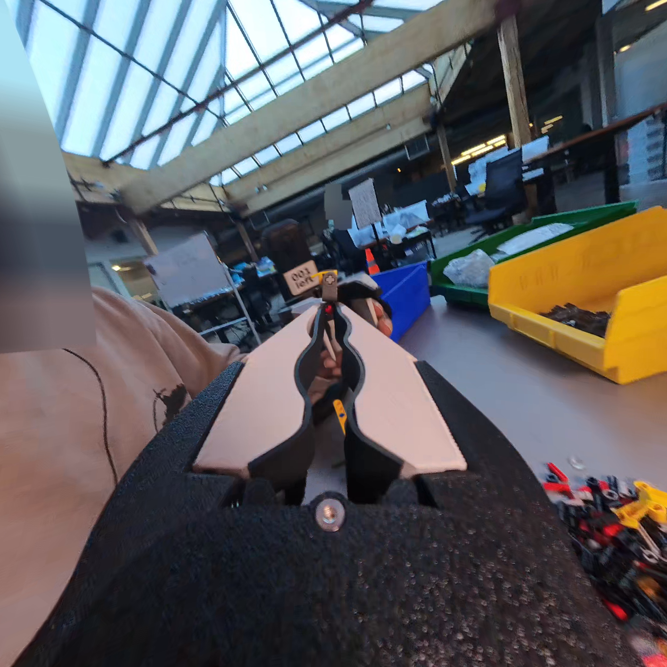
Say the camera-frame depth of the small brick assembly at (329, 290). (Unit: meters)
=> 0.14 meters
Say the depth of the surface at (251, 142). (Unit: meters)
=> 4.91 meters
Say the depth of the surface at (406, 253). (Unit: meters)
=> 2.94 meters
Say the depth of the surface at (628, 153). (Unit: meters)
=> 4.42 meters
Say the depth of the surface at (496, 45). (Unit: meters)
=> 4.85 meters
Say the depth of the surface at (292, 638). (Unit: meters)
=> 0.04 meters
